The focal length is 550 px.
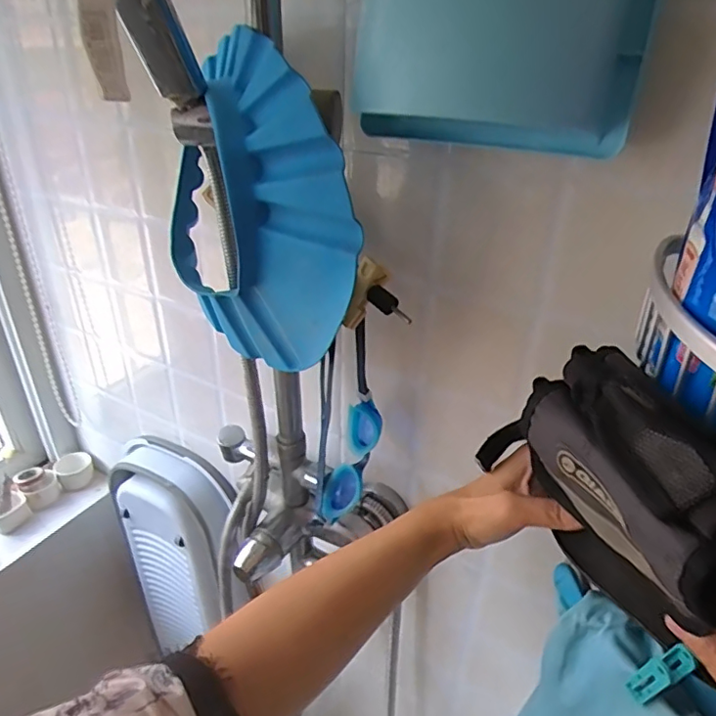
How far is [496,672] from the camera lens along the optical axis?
0.64 m

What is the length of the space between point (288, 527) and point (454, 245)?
331 millimetres

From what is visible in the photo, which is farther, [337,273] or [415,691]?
[415,691]

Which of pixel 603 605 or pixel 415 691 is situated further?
pixel 415 691

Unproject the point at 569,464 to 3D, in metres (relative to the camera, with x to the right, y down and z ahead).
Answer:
(0.117, 0.058, 0.301)

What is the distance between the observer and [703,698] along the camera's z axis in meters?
0.31

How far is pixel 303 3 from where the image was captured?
0.35 meters

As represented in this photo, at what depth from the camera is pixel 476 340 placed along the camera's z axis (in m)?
0.46

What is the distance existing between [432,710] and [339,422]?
45.0 cm

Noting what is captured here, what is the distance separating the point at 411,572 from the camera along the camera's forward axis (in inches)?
15.19

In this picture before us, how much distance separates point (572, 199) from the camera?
1.211 ft

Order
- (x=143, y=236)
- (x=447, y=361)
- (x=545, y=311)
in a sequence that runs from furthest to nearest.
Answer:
(x=143, y=236) > (x=447, y=361) > (x=545, y=311)

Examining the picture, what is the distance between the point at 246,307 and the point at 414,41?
223 millimetres

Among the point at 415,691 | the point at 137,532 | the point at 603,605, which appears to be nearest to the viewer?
the point at 603,605

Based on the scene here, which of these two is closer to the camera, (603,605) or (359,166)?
(603,605)

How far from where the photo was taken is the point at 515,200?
1.276ft

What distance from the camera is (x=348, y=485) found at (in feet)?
1.76

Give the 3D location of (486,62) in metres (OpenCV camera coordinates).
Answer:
(0.080, -0.183, 0.339)

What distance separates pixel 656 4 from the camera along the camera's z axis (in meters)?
0.28

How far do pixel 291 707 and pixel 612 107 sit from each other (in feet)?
1.38

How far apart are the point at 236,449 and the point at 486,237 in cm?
37.0

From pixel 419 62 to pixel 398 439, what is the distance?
338mm

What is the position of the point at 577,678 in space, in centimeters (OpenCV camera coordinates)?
(13.9, 20.3, 34.8)
